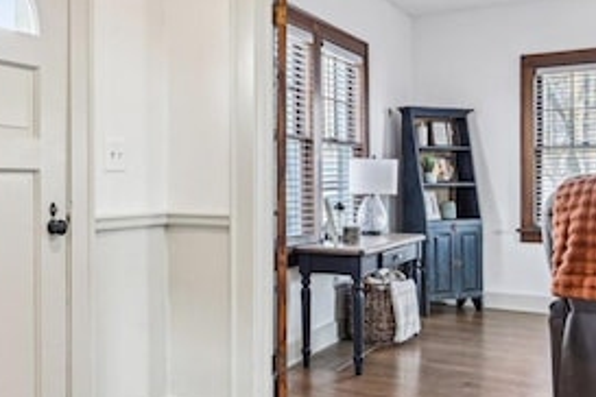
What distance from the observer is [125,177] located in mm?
2750

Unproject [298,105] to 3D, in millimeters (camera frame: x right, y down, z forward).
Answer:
(-16, -577, 4431)

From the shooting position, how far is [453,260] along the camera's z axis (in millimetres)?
5955

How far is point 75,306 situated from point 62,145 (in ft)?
1.88

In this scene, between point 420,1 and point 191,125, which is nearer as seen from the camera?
point 191,125

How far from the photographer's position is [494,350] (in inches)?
184

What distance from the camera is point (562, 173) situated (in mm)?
6154

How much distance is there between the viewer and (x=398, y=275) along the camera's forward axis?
5041 millimetres

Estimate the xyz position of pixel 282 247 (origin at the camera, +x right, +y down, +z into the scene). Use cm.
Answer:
(-8, 20, 300)

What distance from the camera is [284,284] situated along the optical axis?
304 cm

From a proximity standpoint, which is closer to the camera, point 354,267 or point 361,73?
point 354,267

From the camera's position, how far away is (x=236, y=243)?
2.80 meters

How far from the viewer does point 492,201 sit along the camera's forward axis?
6.34 m

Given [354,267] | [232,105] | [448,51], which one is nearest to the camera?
[232,105]

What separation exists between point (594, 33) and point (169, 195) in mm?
4383

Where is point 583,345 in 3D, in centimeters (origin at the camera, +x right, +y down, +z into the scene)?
(114, 59, 307)

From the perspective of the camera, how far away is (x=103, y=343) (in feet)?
8.67

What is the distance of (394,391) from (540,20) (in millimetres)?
3768

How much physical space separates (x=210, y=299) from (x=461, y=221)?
3.61 m

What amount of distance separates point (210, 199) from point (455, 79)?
408 cm

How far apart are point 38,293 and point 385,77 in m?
4.10

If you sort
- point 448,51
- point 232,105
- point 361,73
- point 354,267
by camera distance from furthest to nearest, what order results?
point 448,51, point 361,73, point 354,267, point 232,105

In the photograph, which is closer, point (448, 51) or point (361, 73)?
point (361, 73)
